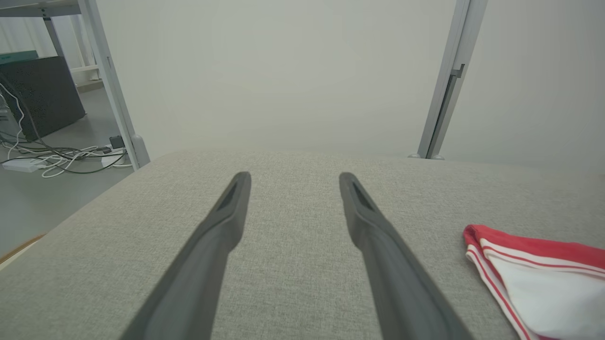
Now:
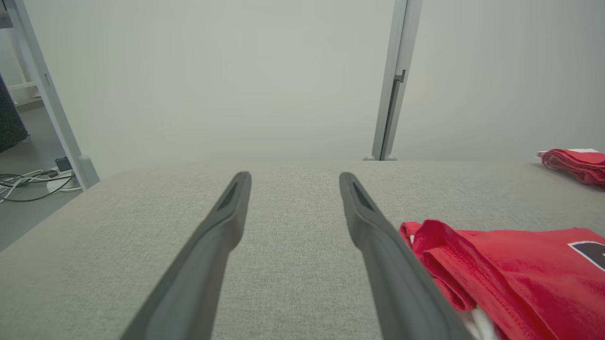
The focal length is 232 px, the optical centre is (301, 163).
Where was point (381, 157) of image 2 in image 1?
[427, 156]
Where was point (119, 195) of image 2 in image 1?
[176, 173]
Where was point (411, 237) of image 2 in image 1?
[481, 240]
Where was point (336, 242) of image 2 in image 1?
hidden
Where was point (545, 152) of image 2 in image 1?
out of view
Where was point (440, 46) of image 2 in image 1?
[506, 39]
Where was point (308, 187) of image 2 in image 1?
[360, 179]
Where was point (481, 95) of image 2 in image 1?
[548, 96]
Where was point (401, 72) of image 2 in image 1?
[460, 66]
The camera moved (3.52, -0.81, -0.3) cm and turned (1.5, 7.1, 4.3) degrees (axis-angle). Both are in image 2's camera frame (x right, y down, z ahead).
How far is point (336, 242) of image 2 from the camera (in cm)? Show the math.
Same point in image 1: hidden, so can't triangulate
Estimated depth ≈ 25.7 cm
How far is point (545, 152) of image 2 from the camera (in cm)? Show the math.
Same point in image 1: out of view, so can't triangulate
Estimated depth ≈ 43.6 cm
